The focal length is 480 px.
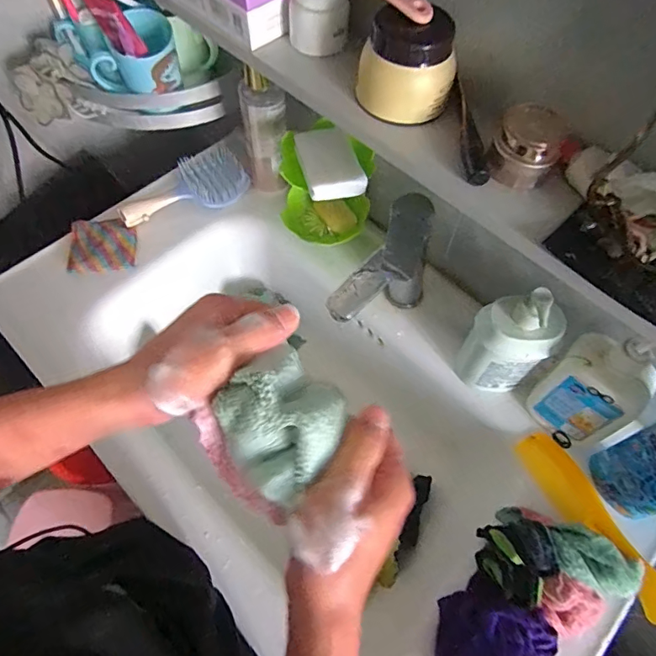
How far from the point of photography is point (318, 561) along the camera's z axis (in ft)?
0.872

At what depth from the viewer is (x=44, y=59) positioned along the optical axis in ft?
2.025

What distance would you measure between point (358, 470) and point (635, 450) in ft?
1.070

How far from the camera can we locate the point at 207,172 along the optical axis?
0.716 m

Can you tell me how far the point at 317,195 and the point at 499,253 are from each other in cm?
23.9

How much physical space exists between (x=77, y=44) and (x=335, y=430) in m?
0.664

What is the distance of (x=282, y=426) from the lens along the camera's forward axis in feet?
0.944

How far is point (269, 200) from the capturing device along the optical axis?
71.5 centimetres

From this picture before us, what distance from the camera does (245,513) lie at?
20.15 inches

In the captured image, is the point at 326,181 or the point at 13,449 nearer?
the point at 13,449

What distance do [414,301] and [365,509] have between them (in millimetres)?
397

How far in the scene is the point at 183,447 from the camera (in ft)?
1.757

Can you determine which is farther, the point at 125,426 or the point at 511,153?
the point at 511,153

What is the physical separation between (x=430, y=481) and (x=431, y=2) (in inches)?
19.97

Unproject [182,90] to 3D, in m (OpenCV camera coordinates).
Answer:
(-0.196, -0.320, 0.647)

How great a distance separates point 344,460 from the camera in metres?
0.289

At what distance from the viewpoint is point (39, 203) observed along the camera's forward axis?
793 mm

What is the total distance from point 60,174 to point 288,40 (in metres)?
0.498

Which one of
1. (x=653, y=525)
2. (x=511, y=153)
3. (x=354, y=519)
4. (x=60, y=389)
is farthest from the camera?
(x=653, y=525)

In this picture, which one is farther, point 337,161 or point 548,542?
point 337,161

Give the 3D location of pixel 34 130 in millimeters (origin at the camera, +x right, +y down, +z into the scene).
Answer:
(-439, -294, 718)

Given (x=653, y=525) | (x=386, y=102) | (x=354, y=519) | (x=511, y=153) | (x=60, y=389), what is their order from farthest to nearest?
1. (x=653, y=525)
2. (x=386, y=102)
3. (x=511, y=153)
4. (x=60, y=389)
5. (x=354, y=519)

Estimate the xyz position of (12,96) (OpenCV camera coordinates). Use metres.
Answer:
(-0.444, -0.326, 0.677)
